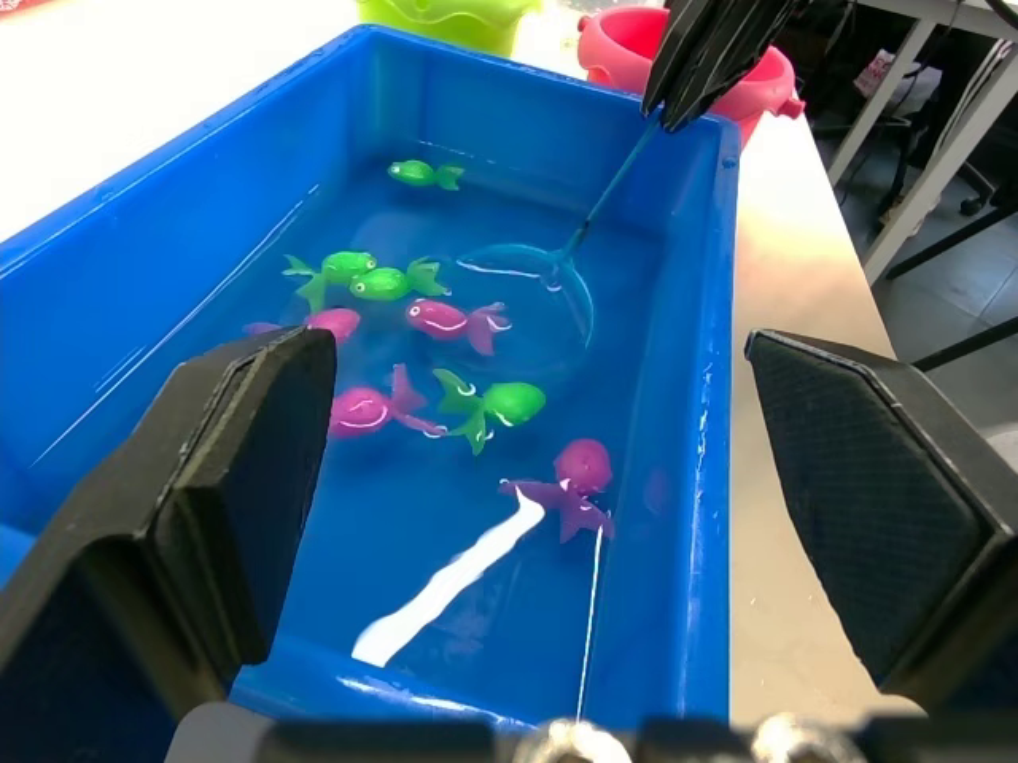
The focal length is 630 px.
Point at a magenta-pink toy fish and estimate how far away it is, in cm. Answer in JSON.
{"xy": [447, 325], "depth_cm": 24.3}
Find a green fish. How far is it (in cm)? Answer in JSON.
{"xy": [514, 404], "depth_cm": 21.8}
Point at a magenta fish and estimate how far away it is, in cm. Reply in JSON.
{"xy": [581, 464], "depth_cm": 20.9}
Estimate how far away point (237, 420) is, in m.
0.063
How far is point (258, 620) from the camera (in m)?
0.067
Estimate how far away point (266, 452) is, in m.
0.067
